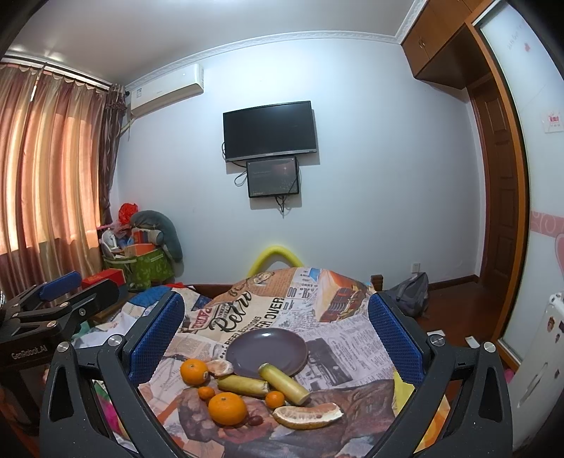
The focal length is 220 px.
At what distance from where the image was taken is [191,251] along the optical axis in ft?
6.190

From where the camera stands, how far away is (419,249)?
163.9 centimetres

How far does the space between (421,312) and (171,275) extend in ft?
7.186

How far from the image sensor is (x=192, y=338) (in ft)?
1.726

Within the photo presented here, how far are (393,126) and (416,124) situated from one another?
0.842 feet

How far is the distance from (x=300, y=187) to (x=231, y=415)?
159.1cm

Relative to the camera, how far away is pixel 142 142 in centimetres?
179.4

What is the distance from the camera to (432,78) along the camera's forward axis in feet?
4.095

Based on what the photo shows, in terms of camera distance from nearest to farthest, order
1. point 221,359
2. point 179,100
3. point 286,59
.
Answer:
point 221,359 < point 286,59 < point 179,100

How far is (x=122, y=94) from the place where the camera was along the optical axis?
162.1 cm

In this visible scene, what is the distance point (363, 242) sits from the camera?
66.66 inches

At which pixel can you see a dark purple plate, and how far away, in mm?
[267, 349], 491 mm

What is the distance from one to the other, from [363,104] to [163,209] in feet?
6.637

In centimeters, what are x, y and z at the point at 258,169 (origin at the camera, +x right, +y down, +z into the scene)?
(-13.0, -49.1, 162.0)

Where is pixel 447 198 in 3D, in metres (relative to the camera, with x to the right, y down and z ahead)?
(1.573, -0.323, 1.515)

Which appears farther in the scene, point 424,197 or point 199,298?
point 424,197

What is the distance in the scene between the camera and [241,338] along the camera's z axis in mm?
523

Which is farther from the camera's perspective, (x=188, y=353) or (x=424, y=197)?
(x=424, y=197)
